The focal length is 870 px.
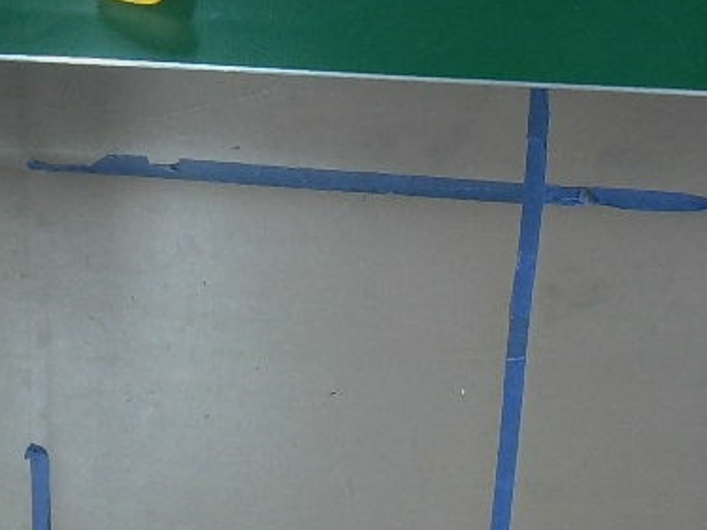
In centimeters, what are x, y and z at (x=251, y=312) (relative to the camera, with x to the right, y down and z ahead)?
(-5.2, 2.4, 45.1)

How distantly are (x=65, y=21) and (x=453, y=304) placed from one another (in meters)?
0.216

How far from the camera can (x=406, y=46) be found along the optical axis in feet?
1.153

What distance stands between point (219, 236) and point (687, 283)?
0.776 feet

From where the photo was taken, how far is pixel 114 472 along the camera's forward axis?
1.549 feet

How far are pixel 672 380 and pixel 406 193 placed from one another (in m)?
0.167

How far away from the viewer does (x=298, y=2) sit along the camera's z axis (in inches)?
13.94

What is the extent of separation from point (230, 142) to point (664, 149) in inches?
8.38

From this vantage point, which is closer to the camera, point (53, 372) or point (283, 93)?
point (283, 93)

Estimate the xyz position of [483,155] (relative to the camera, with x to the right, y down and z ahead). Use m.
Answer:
(0.064, -0.054, 0.427)

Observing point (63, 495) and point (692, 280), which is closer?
point (692, 280)

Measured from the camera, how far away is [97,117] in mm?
443

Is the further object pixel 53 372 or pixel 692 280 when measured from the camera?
pixel 53 372

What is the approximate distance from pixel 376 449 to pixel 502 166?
16.1 centimetres

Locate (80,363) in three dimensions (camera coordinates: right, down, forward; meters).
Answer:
(-0.141, 0.051, 0.465)

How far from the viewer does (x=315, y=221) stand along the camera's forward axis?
0.441 m

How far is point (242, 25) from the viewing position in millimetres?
358

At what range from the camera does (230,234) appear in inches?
17.56

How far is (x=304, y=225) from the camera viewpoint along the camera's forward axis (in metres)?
0.441

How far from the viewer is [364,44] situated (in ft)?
1.159

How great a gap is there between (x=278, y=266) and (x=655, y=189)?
7.56 inches
